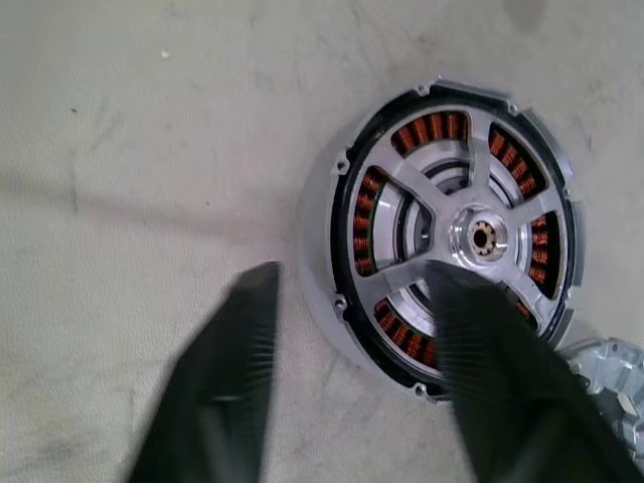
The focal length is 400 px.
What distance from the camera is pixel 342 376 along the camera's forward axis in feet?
0.43

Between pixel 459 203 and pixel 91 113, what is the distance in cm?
11.1

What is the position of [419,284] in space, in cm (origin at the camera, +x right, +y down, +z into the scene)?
(3.0, 1.3, 12.2)

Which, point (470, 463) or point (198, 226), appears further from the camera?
point (198, 226)

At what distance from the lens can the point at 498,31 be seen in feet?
0.53

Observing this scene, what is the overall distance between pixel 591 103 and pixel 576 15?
0.127ft

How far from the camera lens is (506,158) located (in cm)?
13.2

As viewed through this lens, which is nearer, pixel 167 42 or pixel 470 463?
pixel 470 463

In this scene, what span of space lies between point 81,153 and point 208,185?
0.119 ft

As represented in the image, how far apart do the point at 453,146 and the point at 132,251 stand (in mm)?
103

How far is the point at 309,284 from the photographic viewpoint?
0.416 ft

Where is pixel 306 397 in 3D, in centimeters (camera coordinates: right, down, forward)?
(-0.4, 4.9, 12.7)

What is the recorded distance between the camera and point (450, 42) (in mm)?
156

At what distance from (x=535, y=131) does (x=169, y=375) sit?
0.13 meters

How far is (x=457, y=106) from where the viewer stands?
125 millimetres

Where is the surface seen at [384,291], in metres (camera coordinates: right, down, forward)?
(0.019, 0.014, 0.114)

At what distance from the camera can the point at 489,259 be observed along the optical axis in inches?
4.84

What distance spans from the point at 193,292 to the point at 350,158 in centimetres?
6.1

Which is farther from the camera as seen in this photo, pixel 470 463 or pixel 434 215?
pixel 434 215

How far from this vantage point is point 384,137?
4.53 inches

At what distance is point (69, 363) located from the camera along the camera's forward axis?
11.0cm
